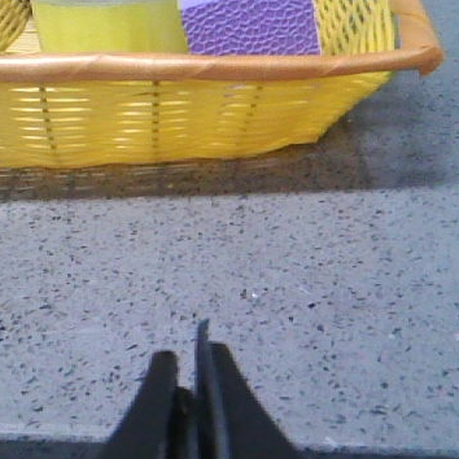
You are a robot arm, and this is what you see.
**Question:** Should someone who says the tape at (109, 13) appears left of the gripper in the wrist camera view be corrected?
**Answer:** no

**Question:** Does the tape at (109, 13) appear somewhere other than right of the photo's centre?
**Answer:** yes

